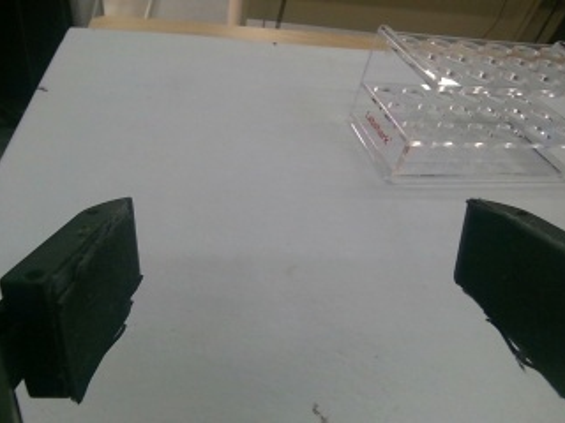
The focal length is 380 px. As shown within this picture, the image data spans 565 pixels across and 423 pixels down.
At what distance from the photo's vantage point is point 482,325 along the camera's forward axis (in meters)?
0.19

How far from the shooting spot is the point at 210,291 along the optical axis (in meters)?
0.17

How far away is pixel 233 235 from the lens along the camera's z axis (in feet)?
0.65

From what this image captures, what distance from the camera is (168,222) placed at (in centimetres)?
19.5

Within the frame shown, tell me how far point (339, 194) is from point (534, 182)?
0.520 feet

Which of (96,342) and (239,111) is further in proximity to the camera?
(239,111)

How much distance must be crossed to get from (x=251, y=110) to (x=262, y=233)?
0.426 ft

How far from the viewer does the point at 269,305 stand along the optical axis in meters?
0.17

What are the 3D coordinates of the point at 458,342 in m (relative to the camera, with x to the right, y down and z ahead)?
(0.080, 0.060, 0.180)

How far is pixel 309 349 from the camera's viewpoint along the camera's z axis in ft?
0.53

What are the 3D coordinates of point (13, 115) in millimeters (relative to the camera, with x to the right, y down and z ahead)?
(-815, -292, 1093)

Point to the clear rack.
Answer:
[482, 113]

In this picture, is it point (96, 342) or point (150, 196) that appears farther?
point (150, 196)

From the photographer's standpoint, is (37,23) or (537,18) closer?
(37,23)

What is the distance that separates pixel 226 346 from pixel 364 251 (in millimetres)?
92

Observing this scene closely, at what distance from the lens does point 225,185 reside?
0.739 ft

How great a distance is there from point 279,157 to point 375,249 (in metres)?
0.09

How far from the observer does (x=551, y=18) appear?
1611 mm
